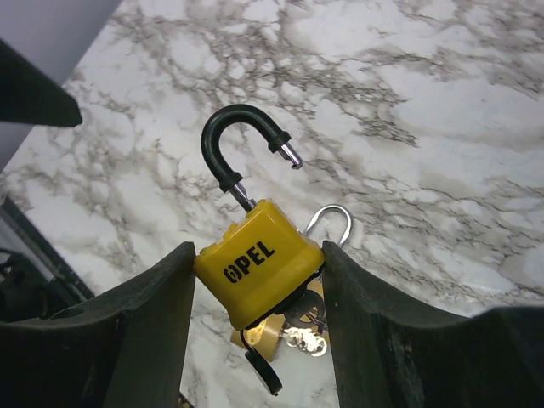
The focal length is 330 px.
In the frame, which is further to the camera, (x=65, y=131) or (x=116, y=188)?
(x=65, y=131)

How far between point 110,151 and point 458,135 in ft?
1.516

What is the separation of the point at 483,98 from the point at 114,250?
48.3cm

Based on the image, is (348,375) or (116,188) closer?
(348,375)

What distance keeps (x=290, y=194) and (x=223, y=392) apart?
23.1cm

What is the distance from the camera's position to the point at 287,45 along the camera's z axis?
44.1cm

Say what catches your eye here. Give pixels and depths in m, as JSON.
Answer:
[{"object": "yellow padlock", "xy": [259, 276], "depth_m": 0.131}]

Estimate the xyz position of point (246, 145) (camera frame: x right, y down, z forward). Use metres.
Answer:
(-0.036, -0.076, 0.425)

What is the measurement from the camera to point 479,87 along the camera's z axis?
351 millimetres

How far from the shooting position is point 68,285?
1.520 ft

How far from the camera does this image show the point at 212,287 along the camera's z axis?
0.132 m

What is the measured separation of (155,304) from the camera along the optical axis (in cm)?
8.9

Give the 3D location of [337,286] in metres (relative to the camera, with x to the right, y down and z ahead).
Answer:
(0.020, 0.026, 0.108)

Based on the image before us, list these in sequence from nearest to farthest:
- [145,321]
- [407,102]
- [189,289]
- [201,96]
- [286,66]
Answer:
[145,321] → [189,289] → [407,102] → [286,66] → [201,96]

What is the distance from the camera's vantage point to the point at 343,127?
15.32 inches

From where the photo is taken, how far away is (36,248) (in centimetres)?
49.9

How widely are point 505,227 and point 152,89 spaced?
48.4cm

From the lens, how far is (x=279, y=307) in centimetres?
13.4
